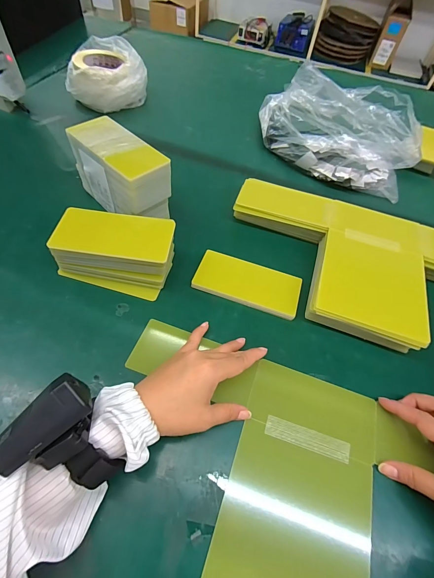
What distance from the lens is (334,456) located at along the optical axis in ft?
0.980

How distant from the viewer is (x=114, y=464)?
0.242 meters

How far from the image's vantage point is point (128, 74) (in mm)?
596

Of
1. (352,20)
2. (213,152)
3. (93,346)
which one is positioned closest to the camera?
(93,346)

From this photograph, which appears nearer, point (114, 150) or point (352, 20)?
point (114, 150)

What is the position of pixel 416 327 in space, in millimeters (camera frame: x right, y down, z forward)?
(240, 47, 354)

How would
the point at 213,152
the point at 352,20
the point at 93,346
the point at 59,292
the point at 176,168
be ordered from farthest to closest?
the point at 352,20 → the point at 213,152 → the point at 176,168 → the point at 59,292 → the point at 93,346

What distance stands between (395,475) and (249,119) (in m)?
0.677

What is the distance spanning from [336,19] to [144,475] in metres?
2.841

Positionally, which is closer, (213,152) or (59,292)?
(59,292)

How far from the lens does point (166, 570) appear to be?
0.240 m

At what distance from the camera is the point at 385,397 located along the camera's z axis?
12.98 inches

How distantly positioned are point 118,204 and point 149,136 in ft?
0.823

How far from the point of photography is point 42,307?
14.44 inches

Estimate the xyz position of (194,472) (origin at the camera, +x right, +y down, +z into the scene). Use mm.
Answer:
(-21, 176, 281)

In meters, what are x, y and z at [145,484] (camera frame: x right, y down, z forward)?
(-0.066, 0.183, 0.274)

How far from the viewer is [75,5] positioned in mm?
883

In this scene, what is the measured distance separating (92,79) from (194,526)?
740 millimetres

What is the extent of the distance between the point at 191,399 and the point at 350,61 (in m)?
2.818

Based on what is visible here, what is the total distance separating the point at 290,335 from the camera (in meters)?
0.368

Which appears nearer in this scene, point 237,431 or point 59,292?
point 237,431

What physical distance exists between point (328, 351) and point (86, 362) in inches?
11.31

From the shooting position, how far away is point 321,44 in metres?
2.126
